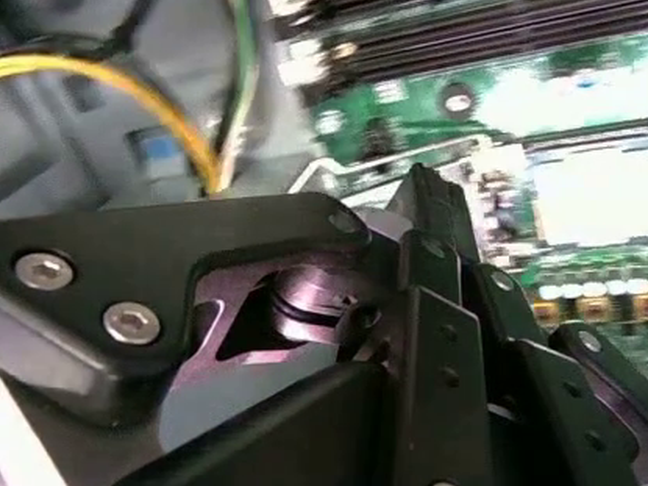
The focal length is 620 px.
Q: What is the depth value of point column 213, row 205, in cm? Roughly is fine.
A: roughly 10 cm
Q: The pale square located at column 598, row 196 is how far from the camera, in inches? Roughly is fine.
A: roughly 7 in
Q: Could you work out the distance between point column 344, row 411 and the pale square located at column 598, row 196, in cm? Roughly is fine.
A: roughly 14 cm
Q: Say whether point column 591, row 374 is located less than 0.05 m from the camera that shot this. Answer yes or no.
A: no
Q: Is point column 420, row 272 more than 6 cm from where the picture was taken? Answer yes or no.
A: yes
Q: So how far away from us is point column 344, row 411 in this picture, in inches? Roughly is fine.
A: roughly 3 in
